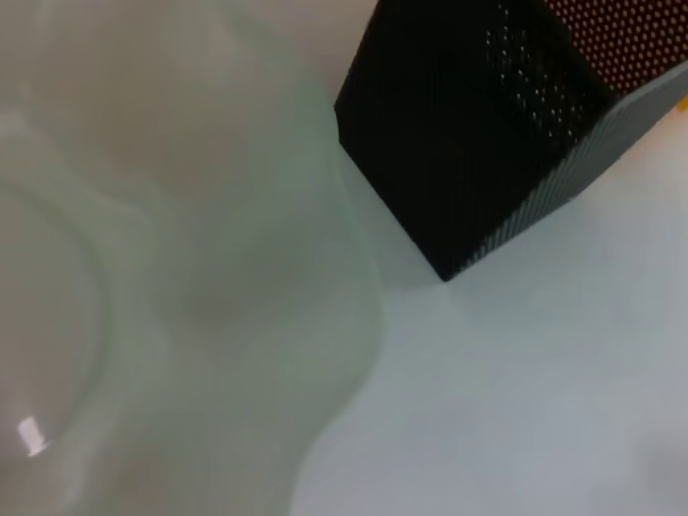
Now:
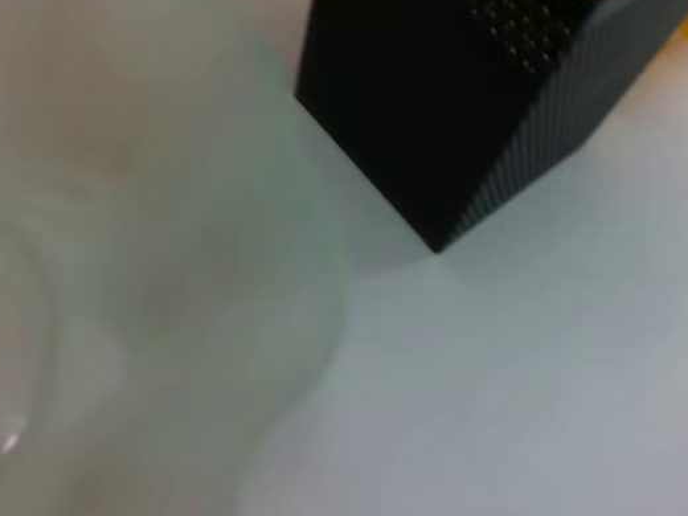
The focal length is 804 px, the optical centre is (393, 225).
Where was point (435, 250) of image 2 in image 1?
[444, 279]
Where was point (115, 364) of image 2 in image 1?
[163, 358]
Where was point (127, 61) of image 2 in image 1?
[196, 93]
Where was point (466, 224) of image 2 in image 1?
[475, 259]
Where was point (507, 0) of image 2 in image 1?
[540, 84]
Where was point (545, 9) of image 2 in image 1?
[573, 97]
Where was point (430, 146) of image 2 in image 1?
[454, 190]
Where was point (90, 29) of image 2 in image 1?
[166, 62]
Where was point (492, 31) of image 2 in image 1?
[524, 105]
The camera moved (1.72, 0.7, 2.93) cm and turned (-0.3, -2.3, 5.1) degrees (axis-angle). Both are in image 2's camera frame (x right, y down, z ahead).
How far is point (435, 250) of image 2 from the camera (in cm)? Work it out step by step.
Match in image 1: (444, 279)
Lens distortion: small
With the camera's turn undone = (444, 279) rotated by (0.3, 2.3, -5.1) degrees = (481, 269)
Parallax in x = 481 − 435 = 46 px
Pixels from centre = 481 − 393 = 88 px
Depth = (focal length × move right − pixels from centre × move ahead) / parallax = (804 × 1.72 − 88 × 2.93) / 46 = (1382.88 − 257.84) / 46 = 1125.04 / 46 = 24.5 cm
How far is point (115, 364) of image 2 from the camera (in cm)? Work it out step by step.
Match in image 1: (163, 358)
Lens distortion: small
With the camera's turn undone = (163, 358) rotated by (0.3, 2.3, -5.1) degrees = (210, 371)
Parallax in x = 210 − 115 = 95 px
Pixels from centre = 210 − 393 = -183 px
Depth = (focal length × move right − pixels from centre × move ahead) / parallax = (804 × 1.72 − (-183) × 2.93) / 95 = (1382.88 − (-536.19)) / 95 = 1919.07 / 95 = 20.2 cm
